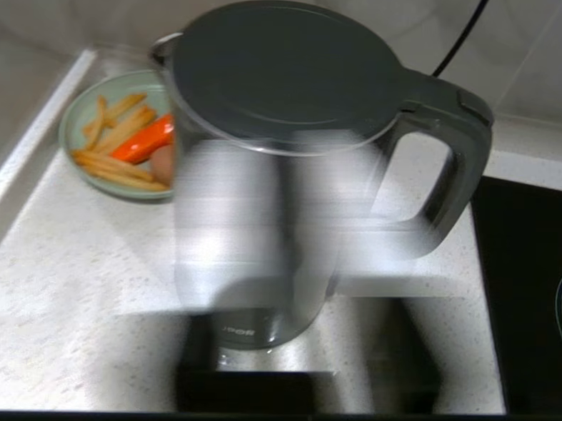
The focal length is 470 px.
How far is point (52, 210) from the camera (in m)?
0.47
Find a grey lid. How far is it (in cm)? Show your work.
Position in the image: (281, 68)
Endpoints: (173, 51), (406, 97)
Span in pixels = sqrt((406 - 173)^2 + (97 - 51)^2) = 237 px
Actual span: about 12.9 cm
Depth = focal length * actual span / span in pixels = 470 * 12.9 / 237 = 25.6 cm
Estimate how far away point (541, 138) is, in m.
0.55
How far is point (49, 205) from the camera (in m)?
0.47
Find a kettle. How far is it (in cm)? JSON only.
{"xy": [297, 96], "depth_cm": 24.2}
